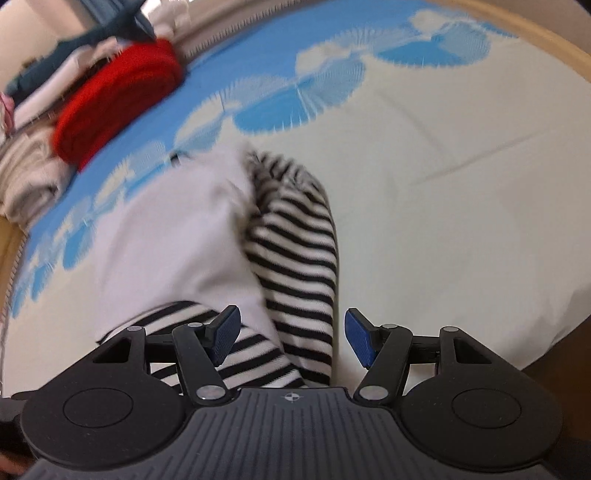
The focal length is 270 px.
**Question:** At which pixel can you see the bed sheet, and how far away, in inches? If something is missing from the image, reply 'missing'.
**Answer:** (443, 166), 9.7 inches

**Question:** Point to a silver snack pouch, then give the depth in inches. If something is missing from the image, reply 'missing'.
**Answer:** missing

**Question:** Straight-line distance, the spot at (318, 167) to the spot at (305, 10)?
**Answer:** They're about 36.2 inches apart.

